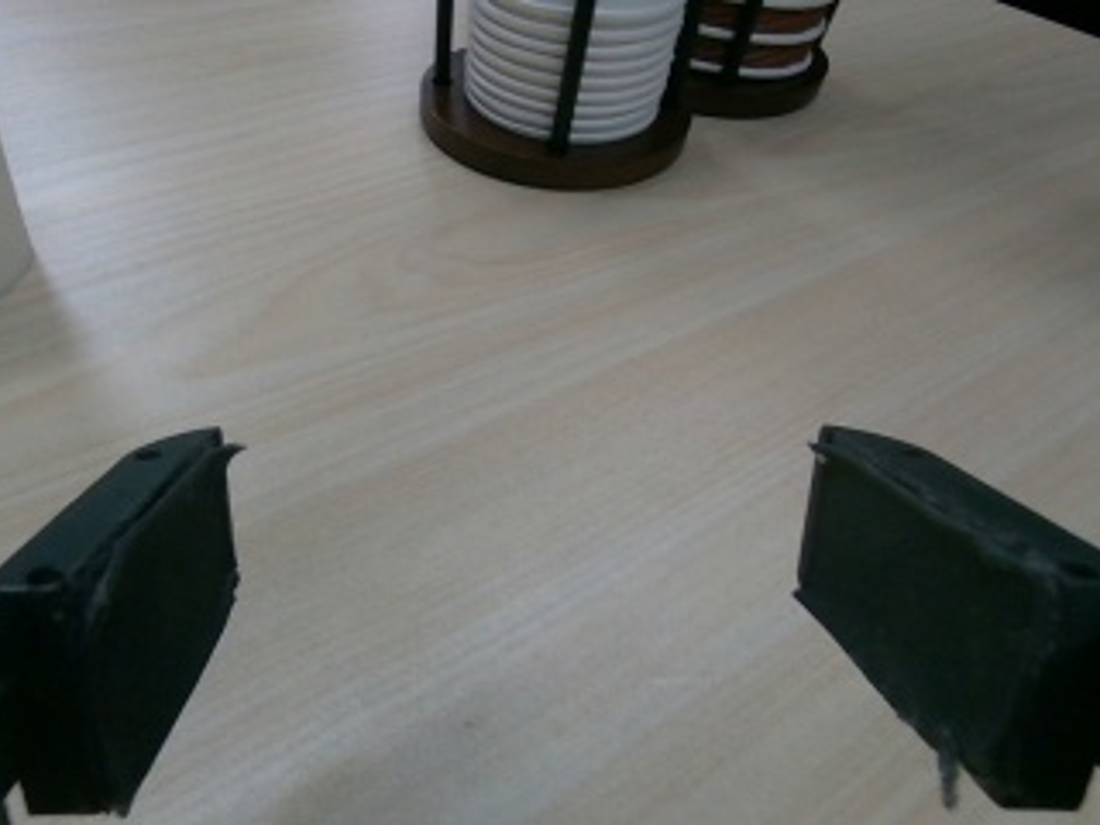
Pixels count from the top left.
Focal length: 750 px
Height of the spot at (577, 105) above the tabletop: 2.8cm
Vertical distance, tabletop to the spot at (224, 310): 0.0cm
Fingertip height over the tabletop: 5.5cm
